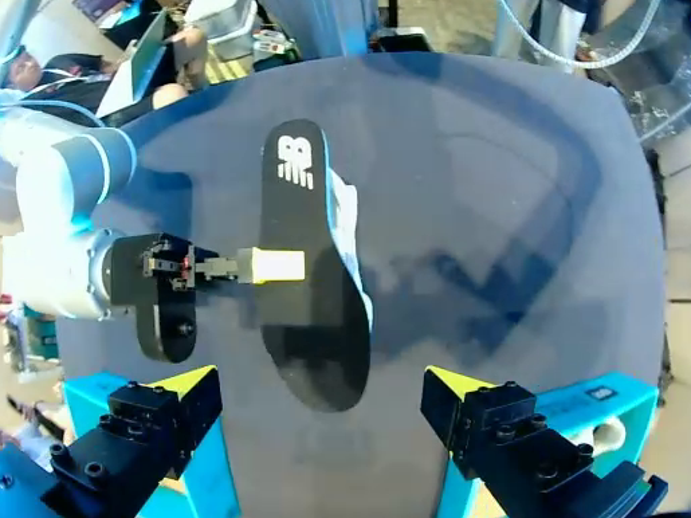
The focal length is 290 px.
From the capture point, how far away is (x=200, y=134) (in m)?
0.479

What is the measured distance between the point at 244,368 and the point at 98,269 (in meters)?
0.302

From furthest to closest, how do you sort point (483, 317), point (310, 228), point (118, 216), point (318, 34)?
point (318, 34) → point (118, 216) → point (483, 317) → point (310, 228)

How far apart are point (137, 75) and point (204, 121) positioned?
619 mm

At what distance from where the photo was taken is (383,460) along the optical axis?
38.2cm

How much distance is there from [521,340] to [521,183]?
0.254 meters

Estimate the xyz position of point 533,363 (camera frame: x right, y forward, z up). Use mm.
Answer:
(312, 369, -166)

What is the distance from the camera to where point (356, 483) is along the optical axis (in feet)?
1.252

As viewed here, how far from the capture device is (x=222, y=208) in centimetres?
45.6

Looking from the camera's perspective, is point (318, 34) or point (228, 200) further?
point (318, 34)

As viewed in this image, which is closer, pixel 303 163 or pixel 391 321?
pixel 303 163

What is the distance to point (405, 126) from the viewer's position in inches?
16.96

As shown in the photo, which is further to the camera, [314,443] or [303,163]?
[314,443]

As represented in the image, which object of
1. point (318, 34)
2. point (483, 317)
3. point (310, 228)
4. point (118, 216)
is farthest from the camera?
point (318, 34)

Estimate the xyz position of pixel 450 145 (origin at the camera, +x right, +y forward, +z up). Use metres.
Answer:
(0.175, 0.420, 0.186)

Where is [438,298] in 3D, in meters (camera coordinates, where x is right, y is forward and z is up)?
(0.137, 0.401, -0.058)

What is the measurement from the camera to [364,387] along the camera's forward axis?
0.211 m

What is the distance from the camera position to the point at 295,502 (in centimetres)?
38.8

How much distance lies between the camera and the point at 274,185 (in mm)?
232

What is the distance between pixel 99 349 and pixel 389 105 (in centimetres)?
83.6

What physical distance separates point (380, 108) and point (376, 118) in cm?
2.5

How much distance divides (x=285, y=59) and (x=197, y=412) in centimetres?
126.8

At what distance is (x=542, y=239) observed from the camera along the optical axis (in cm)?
38.7
